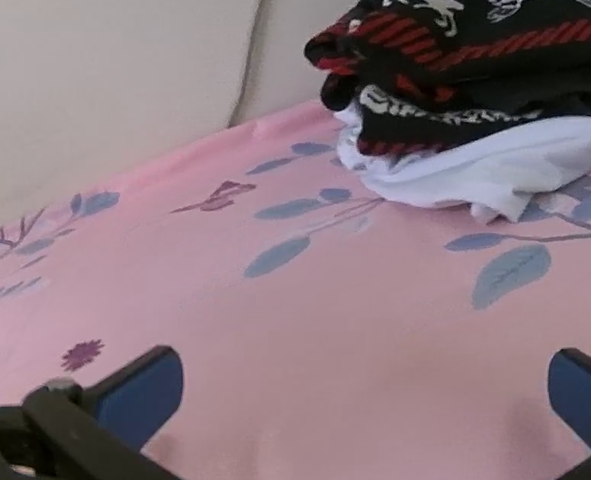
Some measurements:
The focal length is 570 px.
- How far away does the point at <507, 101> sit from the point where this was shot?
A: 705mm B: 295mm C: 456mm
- B
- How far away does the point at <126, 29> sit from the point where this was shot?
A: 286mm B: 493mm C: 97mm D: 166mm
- B
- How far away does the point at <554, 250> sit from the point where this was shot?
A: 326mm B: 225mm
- B
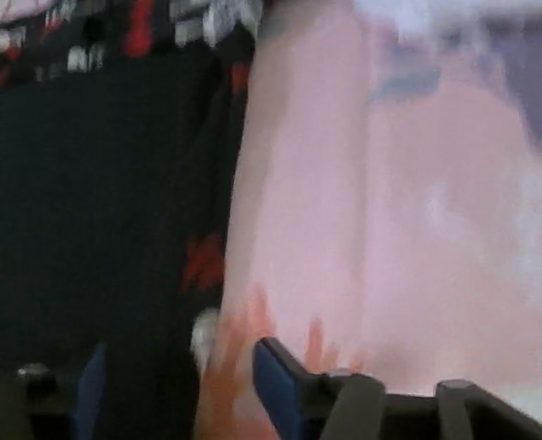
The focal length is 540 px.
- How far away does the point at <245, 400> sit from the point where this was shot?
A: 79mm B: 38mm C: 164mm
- C
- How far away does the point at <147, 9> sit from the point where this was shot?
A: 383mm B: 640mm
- A
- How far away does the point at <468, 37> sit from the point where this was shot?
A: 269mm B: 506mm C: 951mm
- A
